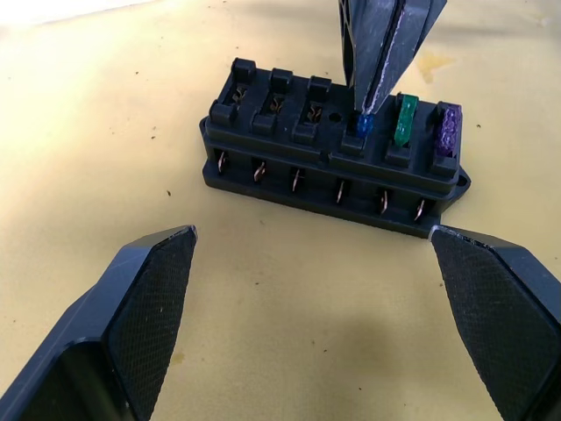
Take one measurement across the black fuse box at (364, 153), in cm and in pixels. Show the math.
True size ≈ 10.4 cm
Endpoints: (206, 117), (468, 178)
Size in pixels = √((468 − 206)² + (178 − 117)²) = 269 px
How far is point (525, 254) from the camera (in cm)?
7.2
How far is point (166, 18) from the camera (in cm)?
20.1
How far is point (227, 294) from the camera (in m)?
0.118
